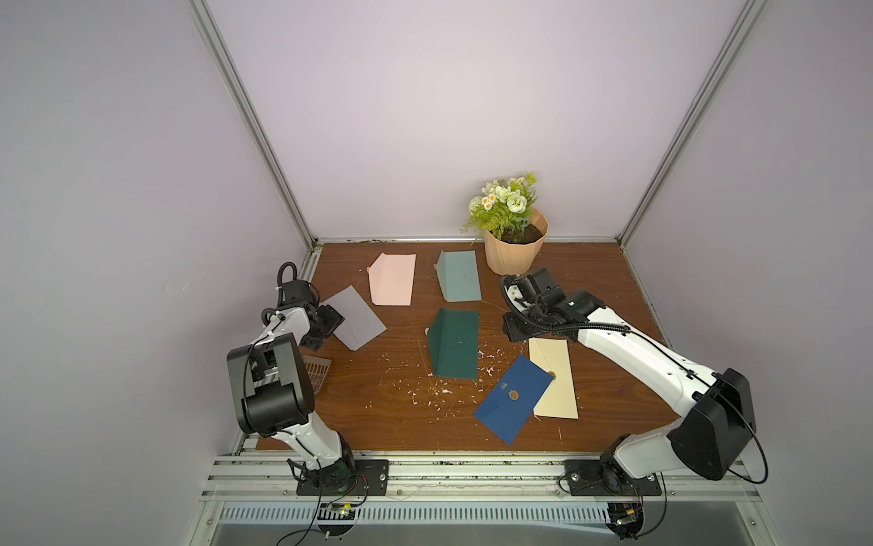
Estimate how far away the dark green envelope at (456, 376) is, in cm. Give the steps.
Real size ≈ 12.7 cm
Endpoints: (433, 374), (478, 379)
Apparent size = √((478 - 433)² + (379 - 374)²) = 45 px
Focal length ≈ 330 px
Depth = focal length · real size / apparent size = 330 · 12.7 / 45 = 93.1 cm
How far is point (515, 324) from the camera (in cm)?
72.4
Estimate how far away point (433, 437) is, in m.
0.807
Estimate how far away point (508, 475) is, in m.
0.771
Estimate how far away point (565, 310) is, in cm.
56.4
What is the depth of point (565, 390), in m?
0.874
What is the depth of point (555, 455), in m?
0.793
